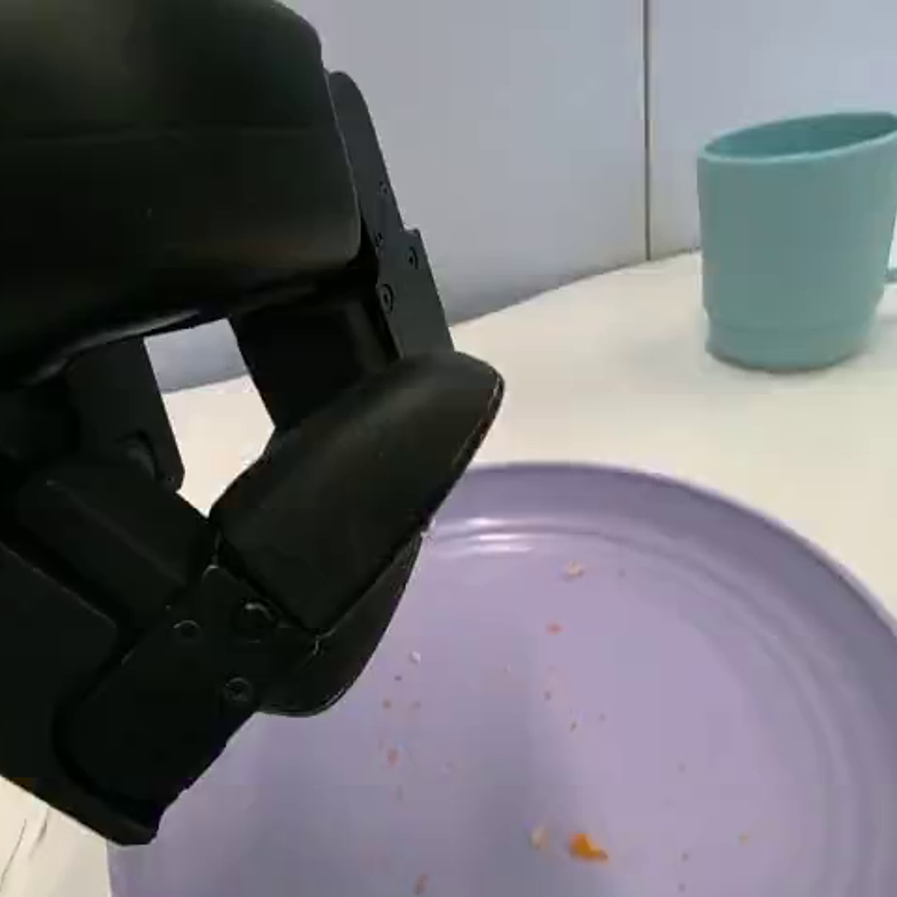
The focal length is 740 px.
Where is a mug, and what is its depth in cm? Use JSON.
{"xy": [798, 195], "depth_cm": 28.1}
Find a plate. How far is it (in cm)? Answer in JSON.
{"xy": [619, 662], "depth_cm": 21.2}
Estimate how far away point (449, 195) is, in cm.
43.2
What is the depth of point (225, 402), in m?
0.436
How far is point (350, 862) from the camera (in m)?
0.181
